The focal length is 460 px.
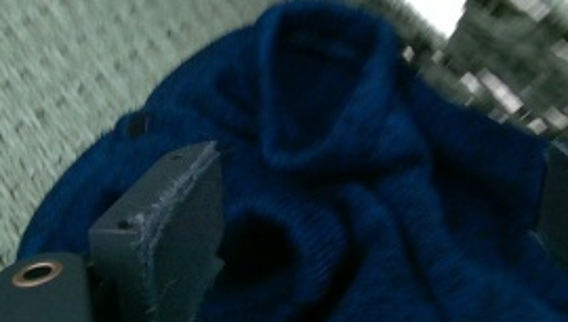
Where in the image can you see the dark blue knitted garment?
(348,205)

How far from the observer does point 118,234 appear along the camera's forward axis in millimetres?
68

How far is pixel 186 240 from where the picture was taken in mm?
84

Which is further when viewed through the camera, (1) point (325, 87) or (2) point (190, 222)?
(1) point (325, 87)

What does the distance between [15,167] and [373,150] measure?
163 mm

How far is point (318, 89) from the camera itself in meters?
0.205

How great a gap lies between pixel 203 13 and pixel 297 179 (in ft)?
0.360

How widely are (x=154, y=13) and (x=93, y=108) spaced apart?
2.29 inches

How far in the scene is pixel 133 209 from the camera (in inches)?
2.90

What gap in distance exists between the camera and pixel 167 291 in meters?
0.076

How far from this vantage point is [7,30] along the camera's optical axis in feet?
0.812

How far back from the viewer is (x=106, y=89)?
0.233 metres

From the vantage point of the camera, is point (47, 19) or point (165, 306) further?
point (47, 19)

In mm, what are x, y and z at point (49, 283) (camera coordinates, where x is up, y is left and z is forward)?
(-16, 31, 66)

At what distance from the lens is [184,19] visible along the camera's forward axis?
24.1 centimetres

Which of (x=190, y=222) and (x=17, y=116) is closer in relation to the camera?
(x=190, y=222)

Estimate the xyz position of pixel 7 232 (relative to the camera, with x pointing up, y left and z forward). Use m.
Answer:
(-0.031, 0.119, 0.216)

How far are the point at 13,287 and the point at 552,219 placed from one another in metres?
0.096
